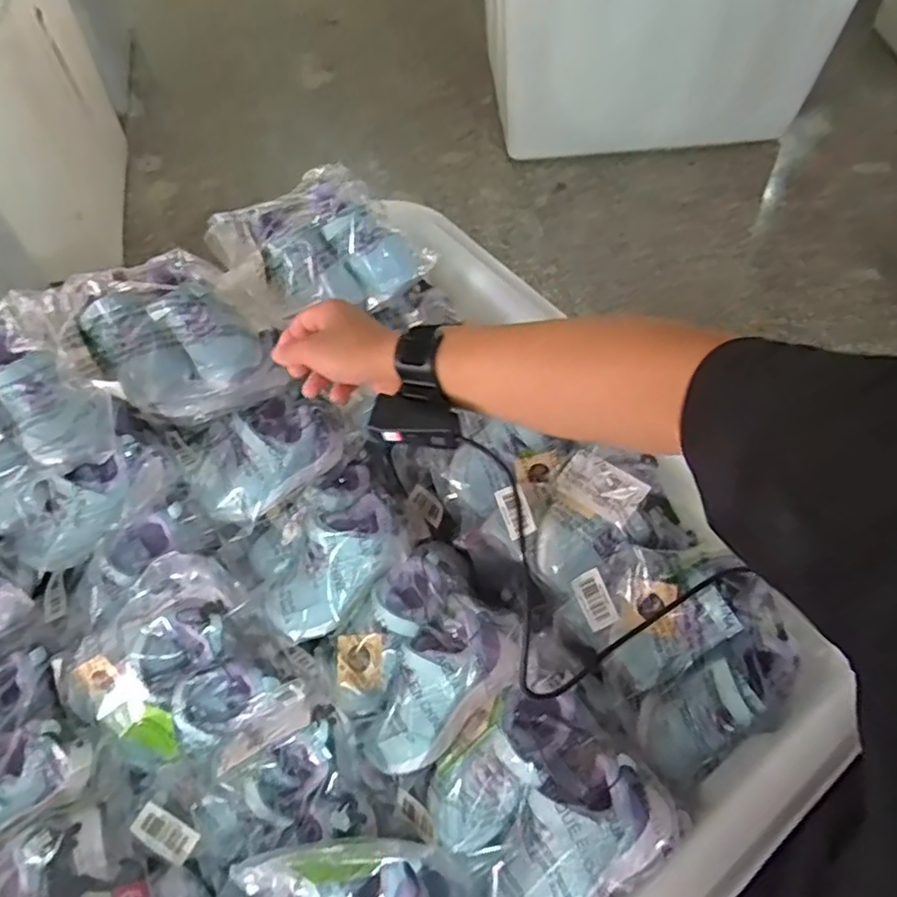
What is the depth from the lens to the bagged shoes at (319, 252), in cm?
70.9
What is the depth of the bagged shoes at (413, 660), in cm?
57.4
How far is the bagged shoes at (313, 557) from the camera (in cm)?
62.2
